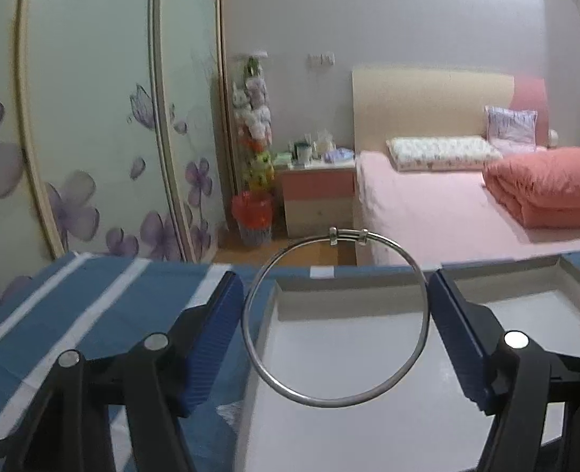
[request] Find which of pixel <133, 132> and pixel <514, 321> lies farther from the camera.
[reply] Pixel <133, 132>
[request] How much distance separates the camera from pixel <271, 193>? Write numbers in words.
[reply] Seven feet
[request] What depth would a depth sensor at the camera report for pixel <517, 142>? Write numbers in words.
[reply] Six feet
[request] So how far away from us is pixel <262, 160> in this picture? Write numbers in words.
[reply] Seven feet
[request] how far apart pixel <328, 220> and pixel <133, 132>
Write numbers in words.
[reply] Four feet
[request] What's the 3D distance pixel <333, 37> to pixel <514, 321>? Write numbers in words.
[reply] Seven feet
